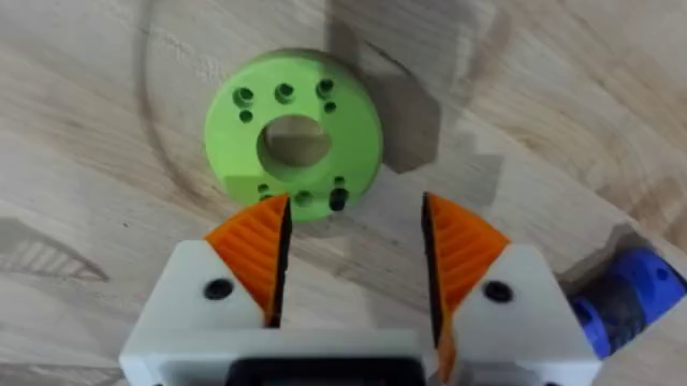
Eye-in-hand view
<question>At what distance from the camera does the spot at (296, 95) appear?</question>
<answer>approximately 18.1 cm</answer>
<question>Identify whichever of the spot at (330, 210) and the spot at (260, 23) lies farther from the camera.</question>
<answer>the spot at (330, 210)</answer>
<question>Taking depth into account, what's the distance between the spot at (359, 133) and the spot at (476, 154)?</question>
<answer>approximately 7.5 cm</answer>
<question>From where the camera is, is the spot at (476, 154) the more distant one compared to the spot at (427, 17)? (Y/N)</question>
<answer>Y</answer>
